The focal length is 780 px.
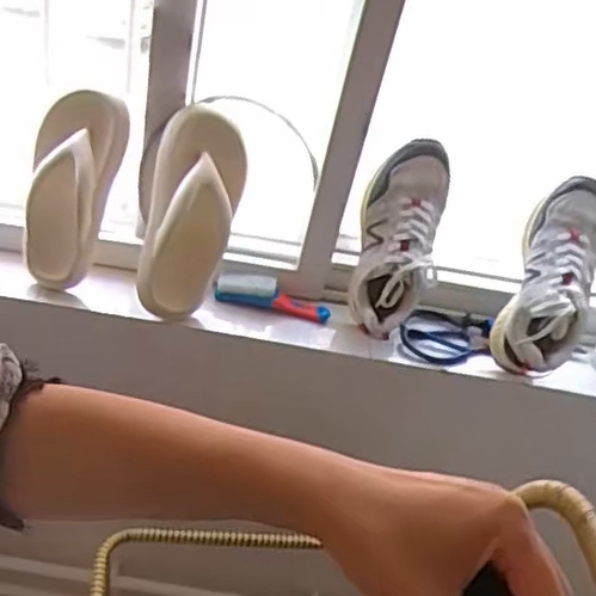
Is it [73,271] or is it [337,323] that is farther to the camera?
[337,323]

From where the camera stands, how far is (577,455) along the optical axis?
1.064m

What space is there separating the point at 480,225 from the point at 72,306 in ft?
2.264

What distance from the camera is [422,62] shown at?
1.123 m

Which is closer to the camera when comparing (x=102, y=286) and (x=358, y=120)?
(x=358, y=120)

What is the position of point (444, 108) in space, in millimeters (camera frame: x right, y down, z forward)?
(206, -269, 1189)

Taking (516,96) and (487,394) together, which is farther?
(516,96)

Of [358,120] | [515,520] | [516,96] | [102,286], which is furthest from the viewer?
[516,96]

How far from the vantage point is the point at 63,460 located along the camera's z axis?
37.9cm

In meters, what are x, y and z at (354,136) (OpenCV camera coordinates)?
(0.062, -0.183, 0.935)

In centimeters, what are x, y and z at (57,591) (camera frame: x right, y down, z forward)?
(-42.6, 52.4, 131.3)

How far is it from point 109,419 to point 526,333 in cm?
69.3

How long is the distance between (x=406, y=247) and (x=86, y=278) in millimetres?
404

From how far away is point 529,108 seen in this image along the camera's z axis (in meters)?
1.174

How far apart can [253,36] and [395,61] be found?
20.4 cm

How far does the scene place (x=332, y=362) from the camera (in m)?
1.013

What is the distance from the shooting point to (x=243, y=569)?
52.86 inches

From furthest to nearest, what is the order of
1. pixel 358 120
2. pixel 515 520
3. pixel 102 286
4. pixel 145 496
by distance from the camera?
pixel 102 286
pixel 358 120
pixel 145 496
pixel 515 520

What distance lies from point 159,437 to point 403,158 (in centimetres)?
65.2

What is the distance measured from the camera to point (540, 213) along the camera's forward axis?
988 millimetres

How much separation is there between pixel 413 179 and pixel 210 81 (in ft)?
1.122

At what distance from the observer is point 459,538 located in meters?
0.318

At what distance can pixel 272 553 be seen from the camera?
4.419 feet
